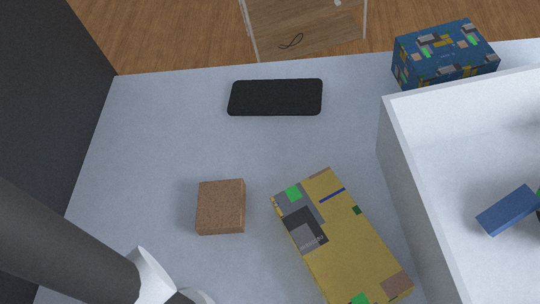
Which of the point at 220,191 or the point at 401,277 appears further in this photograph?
the point at 220,191

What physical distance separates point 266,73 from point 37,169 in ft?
1.244

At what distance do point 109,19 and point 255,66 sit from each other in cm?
190.0

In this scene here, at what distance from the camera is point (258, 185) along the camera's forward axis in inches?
21.73

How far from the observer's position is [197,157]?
0.596 metres

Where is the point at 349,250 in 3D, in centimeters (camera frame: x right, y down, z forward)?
(9.1, 11.3, 44.1)

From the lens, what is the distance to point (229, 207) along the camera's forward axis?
0.515 m

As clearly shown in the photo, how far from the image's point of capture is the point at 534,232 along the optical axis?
0.452 m

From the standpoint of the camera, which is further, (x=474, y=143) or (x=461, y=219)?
(x=474, y=143)

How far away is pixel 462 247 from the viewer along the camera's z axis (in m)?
0.456

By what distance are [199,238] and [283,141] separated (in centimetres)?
18.8

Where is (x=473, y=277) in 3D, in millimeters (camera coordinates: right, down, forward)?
(231, 142, 437)

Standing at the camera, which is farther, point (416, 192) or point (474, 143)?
point (474, 143)

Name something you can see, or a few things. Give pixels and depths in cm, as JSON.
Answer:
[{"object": "phone", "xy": [276, 97], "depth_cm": 62.4}, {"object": "box", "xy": [220, 207], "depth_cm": 51.7}, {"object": "block", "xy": [508, 210], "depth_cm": 43.8}]

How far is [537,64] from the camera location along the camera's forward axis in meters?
0.437

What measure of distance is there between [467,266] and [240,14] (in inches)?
73.45

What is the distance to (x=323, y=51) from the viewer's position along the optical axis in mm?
1801

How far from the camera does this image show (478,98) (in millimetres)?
466
